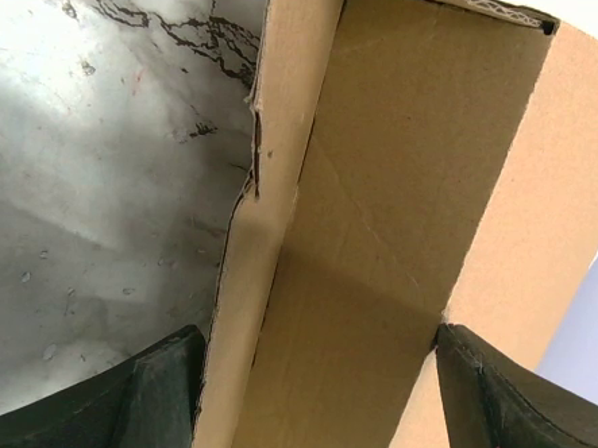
At what distance from the camera does pixel column 74, row 11 appear (cm)? Answer in a sentence. The distance from the camera to pixel column 74, row 11 is 10.7 cm.
At what distance from the camera does pixel column 60, row 181 appear (cm)? Answer in a sentence. The distance from the camera to pixel column 60, row 181 is 11.8 cm.
At what distance from the camera does pixel column 454, row 127 appear (cm)? Answer in a sentence. The distance from the camera to pixel column 454, row 127 is 12.4 cm.
At what distance from the camera does pixel column 89, row 433 appear (cm)? Answer in a sentence. The distance from the camera to pixel column 89, row 433 is 8.1 cm.
At what distance from the camera does pixel column 142, row 153 appear (cm)? Answer in a sentence. The distance from the camera to pixel column 142, row 153 is 12.9 cm.
At what distance from the camera does pixel column 429, row 313 appear (cm)? Answer in a sentence. The distance from the camera to pixel column 429, row 313 is 13.7 cm.
Report the point-to-point distance between pixel column 454, row 127 and pixel column 471, row 38. Answer in cm. Answer in a sentence. Measured point to point, pixel column 454, row 127 and pixel column 471, row 38 are 2.0 cm apart.
Give me the range from the camera to pixel column 471, row 38. Answer in cm. Answer in a sentence. From the viewpoint of this photo, pixel column 471, row 38 is 11.9 cm away.
